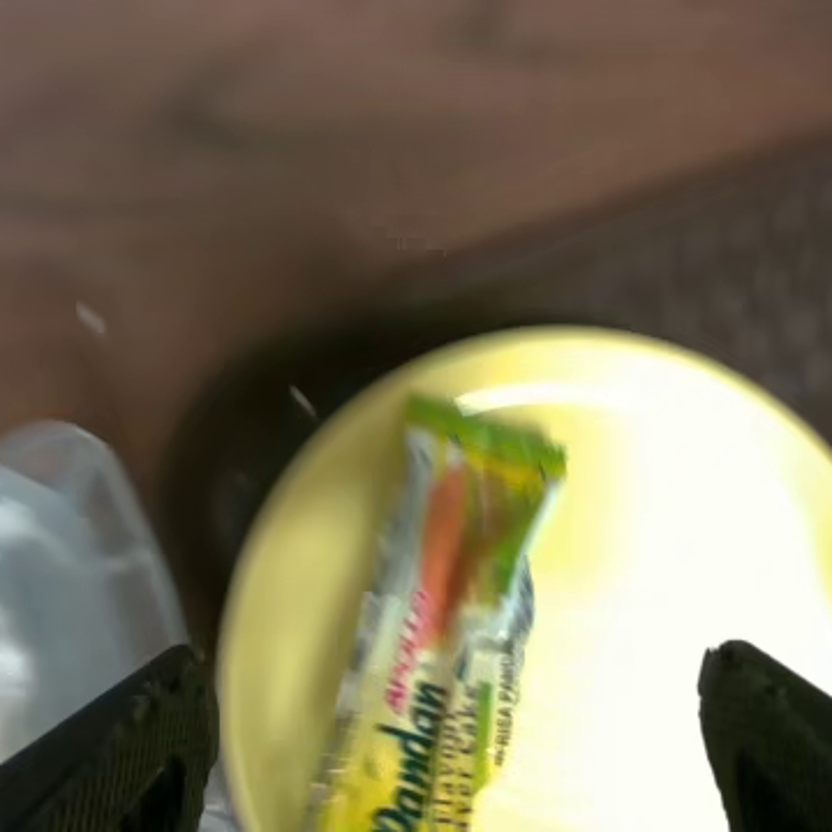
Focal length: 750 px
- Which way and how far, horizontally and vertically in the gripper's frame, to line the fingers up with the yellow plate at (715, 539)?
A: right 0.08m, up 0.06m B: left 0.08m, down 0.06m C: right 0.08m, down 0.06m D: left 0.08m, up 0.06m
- C
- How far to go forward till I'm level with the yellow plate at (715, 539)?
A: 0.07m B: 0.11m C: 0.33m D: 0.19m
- B
